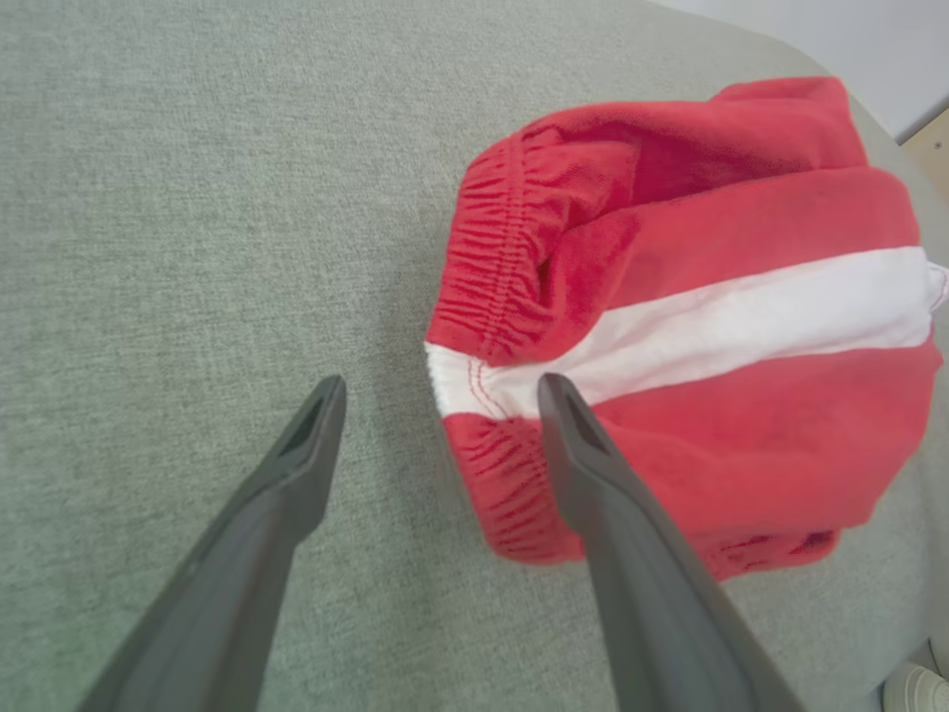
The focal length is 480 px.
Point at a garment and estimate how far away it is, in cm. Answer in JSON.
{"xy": [692, 326], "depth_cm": 13.0}
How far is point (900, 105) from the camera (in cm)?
80.9
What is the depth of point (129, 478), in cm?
10.8
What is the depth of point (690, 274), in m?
0.131
